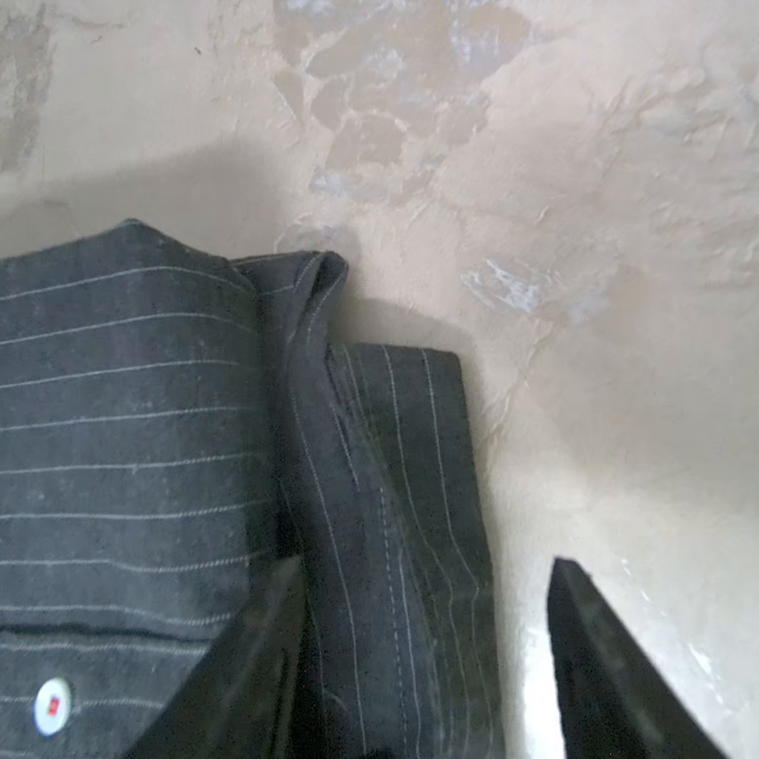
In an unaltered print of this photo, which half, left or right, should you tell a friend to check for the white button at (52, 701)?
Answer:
left
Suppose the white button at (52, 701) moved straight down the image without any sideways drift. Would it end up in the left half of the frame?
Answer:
yes
